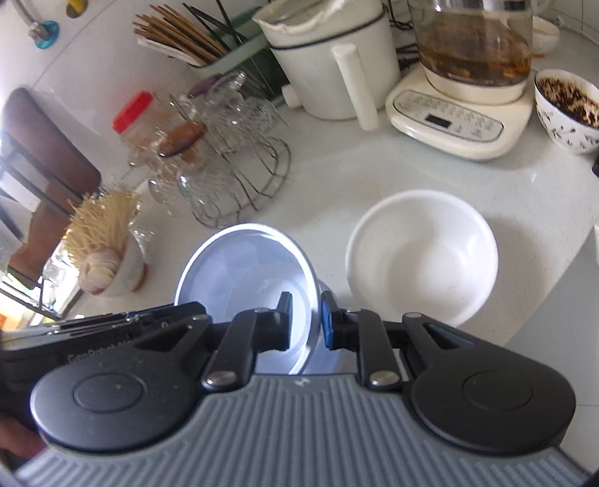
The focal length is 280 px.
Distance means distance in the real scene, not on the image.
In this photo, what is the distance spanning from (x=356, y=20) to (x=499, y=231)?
0.276 metres

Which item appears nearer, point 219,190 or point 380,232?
point 380,232

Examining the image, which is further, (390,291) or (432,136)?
(432,136)

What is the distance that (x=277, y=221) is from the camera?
0.332 meters

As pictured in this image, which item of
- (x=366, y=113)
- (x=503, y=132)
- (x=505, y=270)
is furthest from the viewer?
(x=366, y=113)

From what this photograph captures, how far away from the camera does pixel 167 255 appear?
0.386m

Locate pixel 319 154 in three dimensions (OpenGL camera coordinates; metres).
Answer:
(0.021, 0.101, -0.363)

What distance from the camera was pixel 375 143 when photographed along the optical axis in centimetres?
33.5

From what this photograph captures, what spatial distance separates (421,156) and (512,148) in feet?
0.395

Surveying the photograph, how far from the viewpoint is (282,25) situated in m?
0.260

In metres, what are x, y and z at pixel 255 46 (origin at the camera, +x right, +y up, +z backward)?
(-0.078, 0.295, -0.372)

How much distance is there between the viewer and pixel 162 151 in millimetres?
258

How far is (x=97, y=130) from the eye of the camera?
0.415 meters

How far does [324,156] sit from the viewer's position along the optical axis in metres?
0.357

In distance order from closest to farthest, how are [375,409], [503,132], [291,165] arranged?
[375,409] < [503,132] < [291,165]

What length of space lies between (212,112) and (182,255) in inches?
7.95

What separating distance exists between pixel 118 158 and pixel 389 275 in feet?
1.844

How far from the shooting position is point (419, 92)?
0.301m

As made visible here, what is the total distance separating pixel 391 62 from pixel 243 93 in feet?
0.821

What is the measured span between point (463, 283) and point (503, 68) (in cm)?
23.8

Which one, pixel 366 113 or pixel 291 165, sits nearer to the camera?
pixel 366 113

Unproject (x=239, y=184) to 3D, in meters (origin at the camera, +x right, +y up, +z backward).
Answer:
(-0.082, 0.058, -0.345)

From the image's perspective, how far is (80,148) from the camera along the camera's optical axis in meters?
0.414
